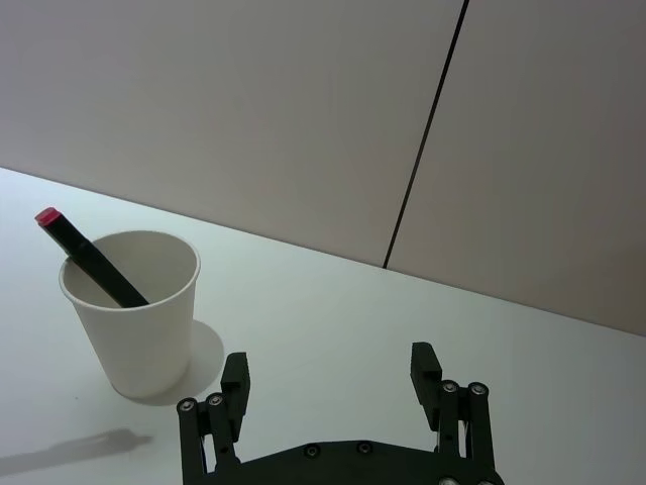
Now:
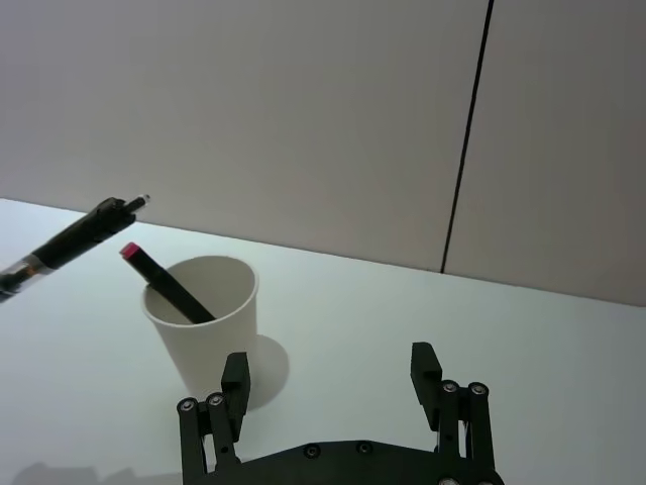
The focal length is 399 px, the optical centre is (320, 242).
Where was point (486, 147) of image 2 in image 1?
[442, 146]
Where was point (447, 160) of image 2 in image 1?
[404, 155]
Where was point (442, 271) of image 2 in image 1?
[385, 266]
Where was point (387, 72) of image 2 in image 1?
[354, 55]
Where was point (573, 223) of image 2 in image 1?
[513, 230]
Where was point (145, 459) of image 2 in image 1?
[50, 458]
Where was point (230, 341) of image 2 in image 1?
[165, 328]
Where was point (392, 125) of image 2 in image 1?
[353, 113]
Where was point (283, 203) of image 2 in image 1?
[228, 181]
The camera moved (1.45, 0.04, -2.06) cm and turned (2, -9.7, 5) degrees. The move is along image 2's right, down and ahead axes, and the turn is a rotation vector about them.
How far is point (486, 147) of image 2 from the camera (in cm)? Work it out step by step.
In image 1: (442, 146)
Lens distortion: small
Corrected for the turn = (442, 146) rotated by (-2, 9.7, -5) degrees = (510, 141)
Shift in x = 510 - 486 = 24 px
Pixels from centre = 510 - 320 = 190 px
Depth = (focal length · move right - pixels from centre · move ahead) / shift = (399 · 1.45 - 190 · (-2.06)) / 24 = (578.55 - (-391.4)) / 24 = 969.95 / 24 = 40.4 cm
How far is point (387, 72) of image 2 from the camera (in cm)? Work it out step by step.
In image 1: (354, 55)
Lens distortion: small
Corrected for the turn = (354, 55) rotated by (-2, 9.7, -5) degrees = (406, 62)
Shift in x = 406 - 387 = 19 px
Pixels from centre = 406 - 320 = 86 px
Depth = (focal length · move right - pixels from centre · move ahead) / shift = (399 · 1.45 - 86 · (-2.06)) / 19 = (578.55 - (-177.16)) / 19 = 755.71 / 19 = 39.8 cm
